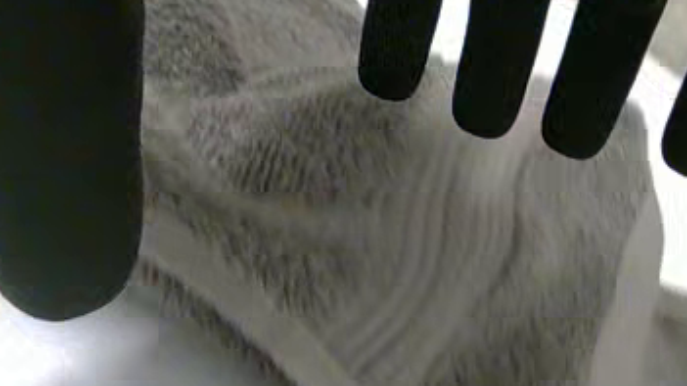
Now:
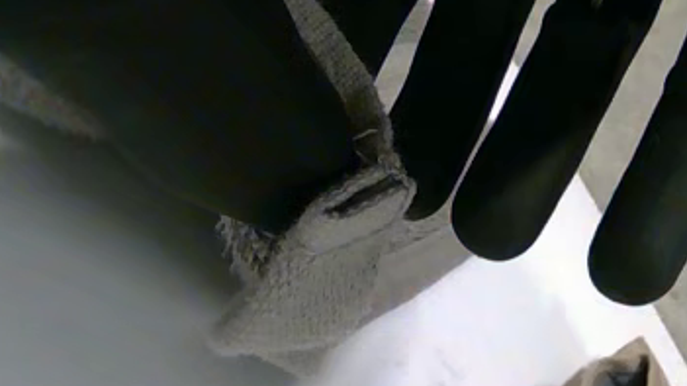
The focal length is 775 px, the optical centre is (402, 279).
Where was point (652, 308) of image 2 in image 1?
out of view
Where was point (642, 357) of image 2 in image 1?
out of view
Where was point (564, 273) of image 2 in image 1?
out of view
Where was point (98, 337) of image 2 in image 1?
out of view
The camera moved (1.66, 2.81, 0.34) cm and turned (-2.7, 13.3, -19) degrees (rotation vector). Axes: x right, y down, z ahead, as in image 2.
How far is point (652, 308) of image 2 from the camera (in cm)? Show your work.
Match in image 1: out of view, so can't triangulate
Estimated depth ≈ 62.3 cm
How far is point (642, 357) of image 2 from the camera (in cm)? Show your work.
Match in image 1: out of view, so can't triangulate
Estimated depth ≈ 29.3 cm
